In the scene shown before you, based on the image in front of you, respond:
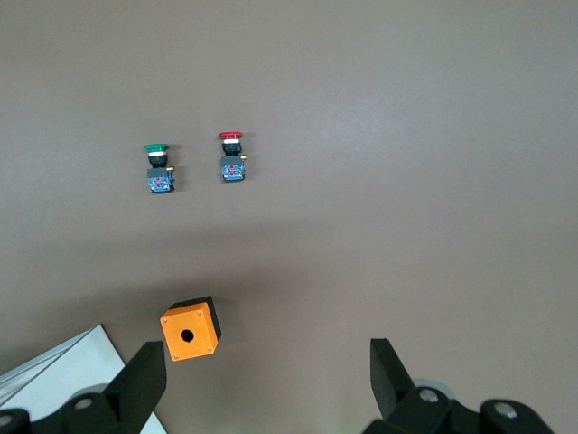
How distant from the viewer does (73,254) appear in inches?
24.22

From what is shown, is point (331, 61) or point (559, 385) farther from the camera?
point (559, 385)

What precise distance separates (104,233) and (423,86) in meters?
0.59

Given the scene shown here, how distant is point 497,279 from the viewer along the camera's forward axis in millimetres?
607

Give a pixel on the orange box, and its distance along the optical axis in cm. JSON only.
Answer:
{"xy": [191, 329], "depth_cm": 56.4}

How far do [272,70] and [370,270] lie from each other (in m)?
0.37

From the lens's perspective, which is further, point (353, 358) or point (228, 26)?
point (353, 358)

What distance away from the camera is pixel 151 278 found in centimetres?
61.9

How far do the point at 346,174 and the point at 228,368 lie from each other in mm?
411

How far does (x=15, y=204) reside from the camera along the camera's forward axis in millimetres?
604

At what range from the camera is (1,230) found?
0.61m

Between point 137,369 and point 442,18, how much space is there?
2.088 feet

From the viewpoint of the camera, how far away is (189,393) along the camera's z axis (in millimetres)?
649

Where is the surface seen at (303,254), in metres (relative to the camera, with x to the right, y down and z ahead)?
(0.022, 0.062, 0.608)

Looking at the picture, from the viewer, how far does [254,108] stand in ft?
1.89

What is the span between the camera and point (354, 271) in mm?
610

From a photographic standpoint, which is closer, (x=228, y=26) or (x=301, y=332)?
(x=228, y=26)

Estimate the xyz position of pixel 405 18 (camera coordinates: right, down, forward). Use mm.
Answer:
(182, -317, 550)
